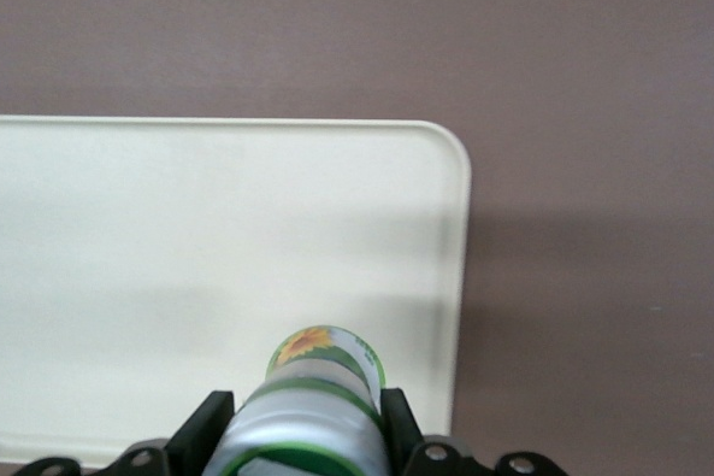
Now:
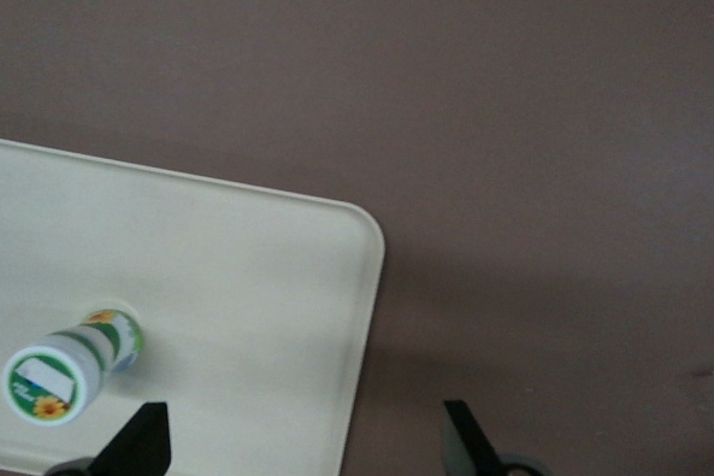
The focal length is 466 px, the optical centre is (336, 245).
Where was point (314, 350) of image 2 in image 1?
[401, 296]
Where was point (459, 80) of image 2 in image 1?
out of view
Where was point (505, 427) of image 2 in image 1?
[631, 353]
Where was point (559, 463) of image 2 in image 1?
[701, 386]
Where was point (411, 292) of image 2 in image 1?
[503, 213]
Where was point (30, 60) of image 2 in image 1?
[38, 22]
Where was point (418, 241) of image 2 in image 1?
[505, 153]
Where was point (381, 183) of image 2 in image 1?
[452, 91]
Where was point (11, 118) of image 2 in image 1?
[31, 92]
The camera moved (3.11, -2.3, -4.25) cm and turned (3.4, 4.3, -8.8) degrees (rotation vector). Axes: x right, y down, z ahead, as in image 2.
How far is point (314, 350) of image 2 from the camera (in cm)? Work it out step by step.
Same point in image 1: (401, 296)
Lens distortion: small
With the camera's turn undone = (401, 296) rotated by (-3.4, -4.3, 8.8) degrees = (356, 330)
Shift in x = 356 - 314 = 42 px
Pixels from centre = 356 - 336 = 20 px
Depth = (focal length * move right - pixels from centre * move ahead) / shift = (466 * 3.11 - 20 * (-4.25)) / 42 = (1449.26 - (-85)) / 42 = 1534.26 / 42 = 36.5 cm
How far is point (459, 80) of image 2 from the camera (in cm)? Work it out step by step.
Same point in image 1: out of view, so can't triangulate
Depth ~ 33.3 cm
